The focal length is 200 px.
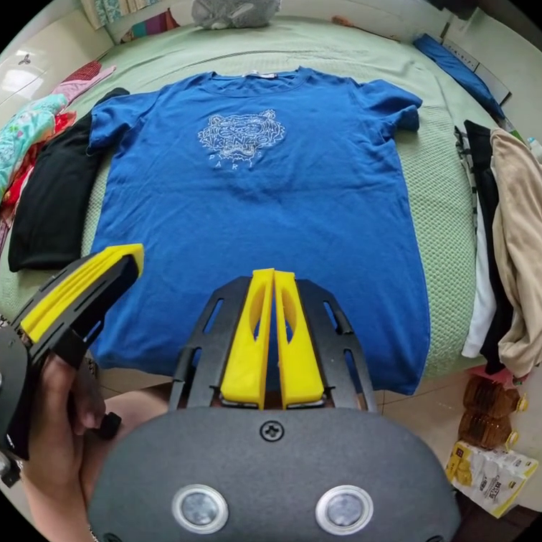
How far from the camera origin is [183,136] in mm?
235

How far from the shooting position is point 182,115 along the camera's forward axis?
24.5 cm

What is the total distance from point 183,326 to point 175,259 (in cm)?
6.9

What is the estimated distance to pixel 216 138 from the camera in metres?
0.232

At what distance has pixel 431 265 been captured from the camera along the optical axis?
182 mm

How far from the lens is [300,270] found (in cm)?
19.0

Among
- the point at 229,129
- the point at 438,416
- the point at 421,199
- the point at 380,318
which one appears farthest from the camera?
the point at 438,416

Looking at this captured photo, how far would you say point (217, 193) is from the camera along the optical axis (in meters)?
0.214

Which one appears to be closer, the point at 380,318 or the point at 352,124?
the point at 380,318

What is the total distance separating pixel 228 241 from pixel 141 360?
0.568 feet

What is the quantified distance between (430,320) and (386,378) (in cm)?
7.9

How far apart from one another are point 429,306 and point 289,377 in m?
0.192

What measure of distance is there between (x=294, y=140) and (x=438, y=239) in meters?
0.217

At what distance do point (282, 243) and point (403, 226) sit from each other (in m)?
0.135

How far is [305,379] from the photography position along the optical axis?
62mm

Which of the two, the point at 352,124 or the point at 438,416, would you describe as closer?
the point at 352,124

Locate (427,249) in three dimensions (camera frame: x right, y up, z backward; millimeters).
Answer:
(179, 27, -187)

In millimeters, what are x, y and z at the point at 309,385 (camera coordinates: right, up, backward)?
(13, -39, -60)

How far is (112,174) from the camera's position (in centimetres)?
22.4

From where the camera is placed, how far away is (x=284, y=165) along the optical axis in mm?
217

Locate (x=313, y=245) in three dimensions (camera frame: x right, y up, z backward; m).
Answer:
(0.042, 0.026, -0.195)

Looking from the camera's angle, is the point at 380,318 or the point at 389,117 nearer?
the point at 380,318

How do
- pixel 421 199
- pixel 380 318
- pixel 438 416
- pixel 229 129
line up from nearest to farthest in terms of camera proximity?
pixel 380 318 < pixel 421 199 < pixel 229 129 < pixel 438 416
